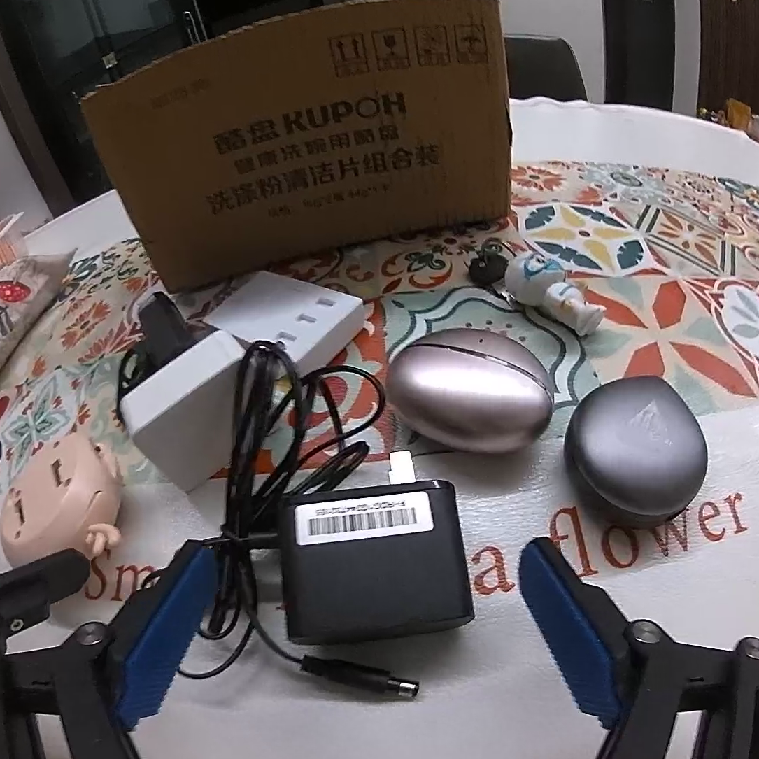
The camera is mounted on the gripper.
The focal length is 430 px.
Do you know how wide the black adapter at pixel (373,562) is? [inches]
2.0 in
How far into the scene is the black adapter at pixel (373,562), counting from the camera? [inches]
4.4 in
Please estimate how far the black adapter at pixel (373,562) lies from the brown cardboard box at pixel (350,123). [inches]
8.1 in
The brown cardboard box at pixel (350,123) — depth? [inches]
7.2 in
